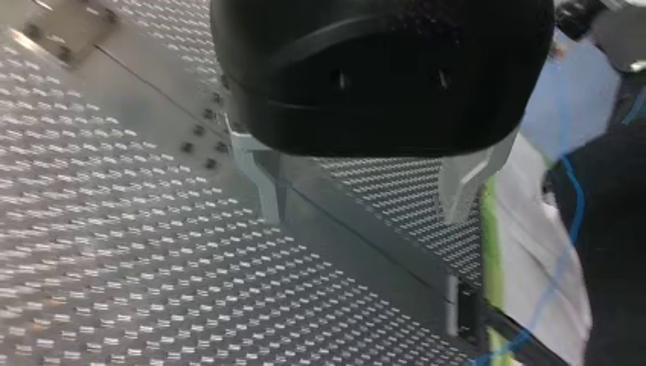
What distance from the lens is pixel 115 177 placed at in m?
0.416

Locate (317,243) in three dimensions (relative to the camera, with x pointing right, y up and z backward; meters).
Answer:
(-0.013, -0.054, -0.550)

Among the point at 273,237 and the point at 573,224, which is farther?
the point at 573,224

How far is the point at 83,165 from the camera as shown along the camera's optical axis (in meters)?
0.401

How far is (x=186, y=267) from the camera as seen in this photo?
1.395ft

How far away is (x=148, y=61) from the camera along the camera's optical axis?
499 millimetres

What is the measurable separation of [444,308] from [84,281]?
0.477 m

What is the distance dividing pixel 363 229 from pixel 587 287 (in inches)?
29.83

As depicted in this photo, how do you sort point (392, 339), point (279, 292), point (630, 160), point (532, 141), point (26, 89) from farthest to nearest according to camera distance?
point (532, 141) > point (630, 160) > point (392, 339) > point (279, 292) > point (26, 89)

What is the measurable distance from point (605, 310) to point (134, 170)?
1028 millimetres

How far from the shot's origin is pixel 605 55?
155.9 cm

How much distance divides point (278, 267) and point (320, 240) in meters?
0.080

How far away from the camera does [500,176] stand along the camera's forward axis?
1042 millimetres

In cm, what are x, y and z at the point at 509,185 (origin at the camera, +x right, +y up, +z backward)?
(41.2, 2.8, -105.6)

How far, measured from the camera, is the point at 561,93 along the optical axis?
1.454 meters

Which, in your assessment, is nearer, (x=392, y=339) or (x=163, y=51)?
(x=163, y=51)

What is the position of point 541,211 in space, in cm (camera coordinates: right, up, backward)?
(53.4, -3.4, -116.4)

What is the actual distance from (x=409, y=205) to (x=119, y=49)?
45.1cm

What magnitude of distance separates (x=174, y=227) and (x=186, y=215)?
0.061ft

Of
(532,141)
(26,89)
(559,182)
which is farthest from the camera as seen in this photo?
(532,141)

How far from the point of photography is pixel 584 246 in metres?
1.150

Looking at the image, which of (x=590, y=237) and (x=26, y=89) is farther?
(x=590, y=237)

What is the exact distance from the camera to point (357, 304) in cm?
55.1
